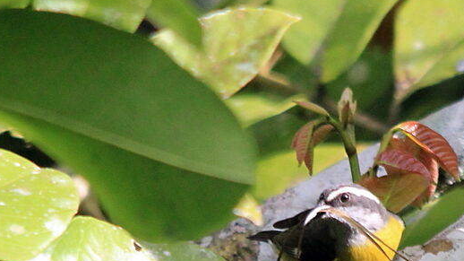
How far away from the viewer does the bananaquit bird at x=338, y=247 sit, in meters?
about 0.620 m
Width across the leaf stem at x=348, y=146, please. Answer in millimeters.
about 5 mm
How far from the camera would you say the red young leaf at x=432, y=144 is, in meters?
about 0.526 m
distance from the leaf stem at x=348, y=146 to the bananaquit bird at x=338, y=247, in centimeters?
about 11.4 cm
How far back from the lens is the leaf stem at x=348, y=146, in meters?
about 0.518 m
